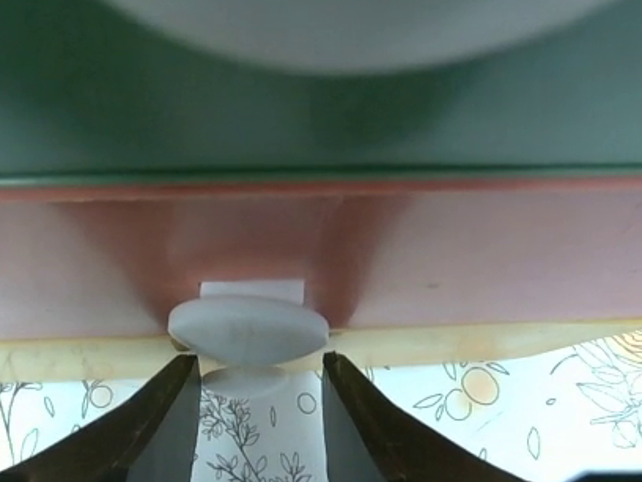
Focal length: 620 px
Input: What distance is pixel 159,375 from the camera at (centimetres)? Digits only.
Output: 12.2
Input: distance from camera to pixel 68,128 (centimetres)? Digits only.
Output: 6.6
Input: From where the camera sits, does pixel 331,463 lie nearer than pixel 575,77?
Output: No
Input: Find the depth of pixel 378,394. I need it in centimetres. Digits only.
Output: 11.4
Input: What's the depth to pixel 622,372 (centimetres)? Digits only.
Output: 21.2
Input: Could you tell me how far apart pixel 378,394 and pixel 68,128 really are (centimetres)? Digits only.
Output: 7.3
